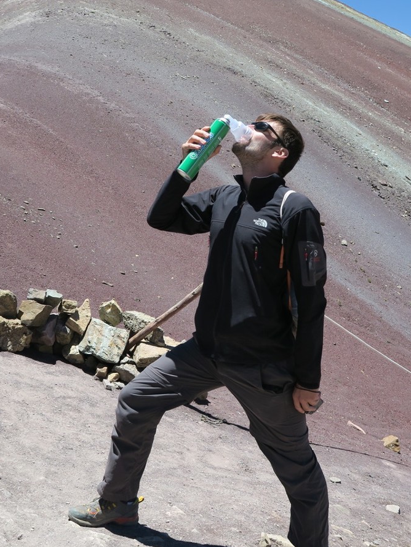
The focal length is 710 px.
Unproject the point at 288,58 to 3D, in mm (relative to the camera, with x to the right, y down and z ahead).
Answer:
(2778, -7151, 23264)

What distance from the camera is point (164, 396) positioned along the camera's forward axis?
133 inches

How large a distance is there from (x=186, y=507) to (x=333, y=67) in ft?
72.6

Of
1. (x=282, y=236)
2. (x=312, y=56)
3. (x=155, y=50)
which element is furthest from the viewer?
(x=312, y=56)

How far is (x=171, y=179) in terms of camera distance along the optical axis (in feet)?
11.1

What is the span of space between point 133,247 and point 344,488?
5.42 m

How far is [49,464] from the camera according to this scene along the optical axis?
14.2ft

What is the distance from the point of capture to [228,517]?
4.32 meters

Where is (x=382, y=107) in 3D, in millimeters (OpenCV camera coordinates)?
(5703, -5362, 22680)

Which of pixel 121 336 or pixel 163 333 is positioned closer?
pixel 121 336

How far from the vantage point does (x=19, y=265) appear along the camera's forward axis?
8360 millimetres

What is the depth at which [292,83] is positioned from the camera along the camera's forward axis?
21.0 metres

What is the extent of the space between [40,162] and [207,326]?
859 cm

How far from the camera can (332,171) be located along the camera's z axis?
54.0 feet

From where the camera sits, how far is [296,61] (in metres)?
23.4

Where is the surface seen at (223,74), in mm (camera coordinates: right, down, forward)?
(491, -5358, 18835)

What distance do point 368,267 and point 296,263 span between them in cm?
1055

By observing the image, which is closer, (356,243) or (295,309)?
(295,309)

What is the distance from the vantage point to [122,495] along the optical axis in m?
3.53

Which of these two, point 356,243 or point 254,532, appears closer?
point 254,532

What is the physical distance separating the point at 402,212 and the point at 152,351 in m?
10.9

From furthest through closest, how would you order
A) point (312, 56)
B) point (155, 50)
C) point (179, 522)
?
point (312, 56), point (155, 50), point (179, 522)

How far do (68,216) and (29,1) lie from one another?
42.8 ft
